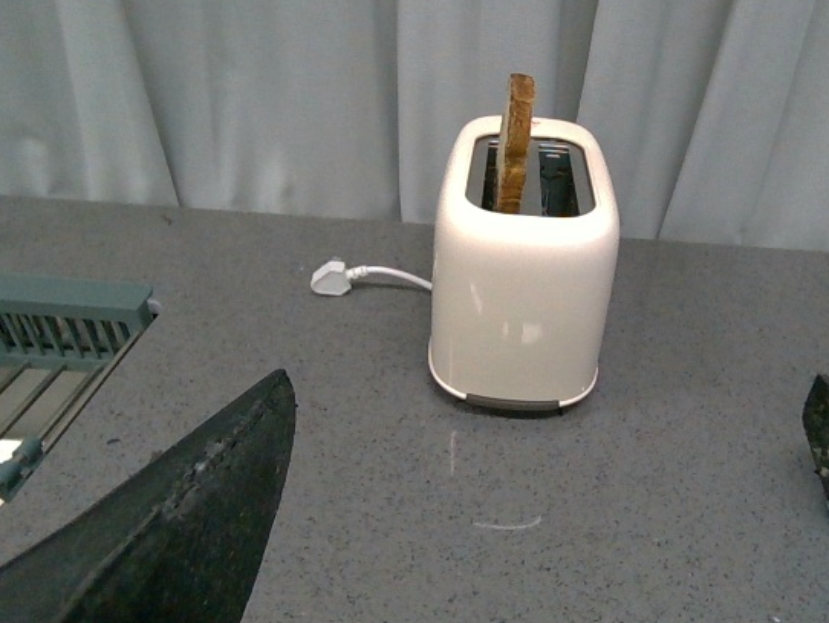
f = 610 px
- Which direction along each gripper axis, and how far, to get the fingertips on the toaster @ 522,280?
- right 1.4 cm; down 13.3 cm; forward 27.4 cm
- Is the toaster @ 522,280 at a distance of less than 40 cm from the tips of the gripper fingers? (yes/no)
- yes
